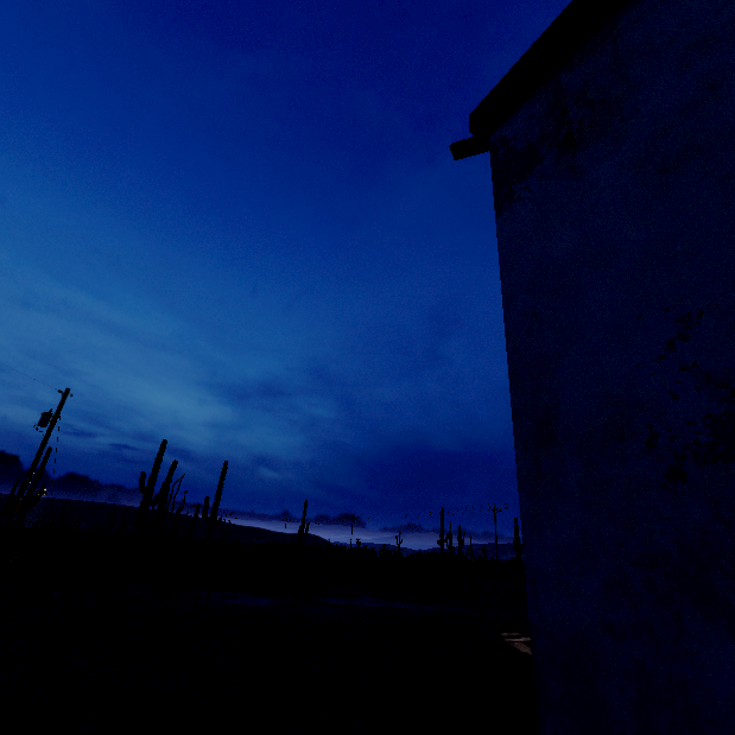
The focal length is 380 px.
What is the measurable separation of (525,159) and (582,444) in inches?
64.4

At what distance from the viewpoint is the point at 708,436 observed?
110cm

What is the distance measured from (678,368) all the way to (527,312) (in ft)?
2.25

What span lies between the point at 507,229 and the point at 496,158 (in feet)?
2.02

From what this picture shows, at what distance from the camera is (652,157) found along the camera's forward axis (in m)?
1.50

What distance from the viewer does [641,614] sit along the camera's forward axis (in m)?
1.12

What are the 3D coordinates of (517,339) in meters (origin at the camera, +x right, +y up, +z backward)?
(0.72, 0.14, -1.81)

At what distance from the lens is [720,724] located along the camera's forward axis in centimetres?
93

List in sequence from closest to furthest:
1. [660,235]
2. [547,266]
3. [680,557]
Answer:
[680,557] → [660,235] → [547,266]

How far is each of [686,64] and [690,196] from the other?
62 centimetres

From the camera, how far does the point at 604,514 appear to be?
128 cm

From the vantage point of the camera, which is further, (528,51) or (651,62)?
(528,51)

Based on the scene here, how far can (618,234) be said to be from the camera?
1526 mm

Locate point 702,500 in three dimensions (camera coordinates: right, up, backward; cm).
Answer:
(95, -37, -108)

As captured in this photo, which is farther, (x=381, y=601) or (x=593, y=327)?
(x=381, y=601)

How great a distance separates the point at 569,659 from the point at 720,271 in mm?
1335

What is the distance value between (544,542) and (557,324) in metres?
0.88

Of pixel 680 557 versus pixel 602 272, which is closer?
pixel 680 557

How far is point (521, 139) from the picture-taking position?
2.22m

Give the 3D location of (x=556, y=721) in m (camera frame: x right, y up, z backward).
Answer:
(0.61, -1.13, -1.23)

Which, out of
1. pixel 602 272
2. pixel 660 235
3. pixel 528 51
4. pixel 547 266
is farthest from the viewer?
pixel 528 51

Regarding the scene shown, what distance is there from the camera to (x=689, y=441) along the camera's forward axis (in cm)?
114

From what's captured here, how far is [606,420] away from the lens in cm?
136
